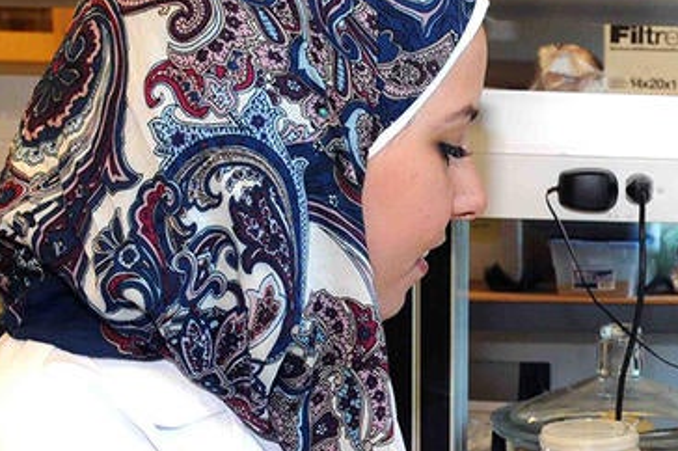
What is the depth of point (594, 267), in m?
3.445
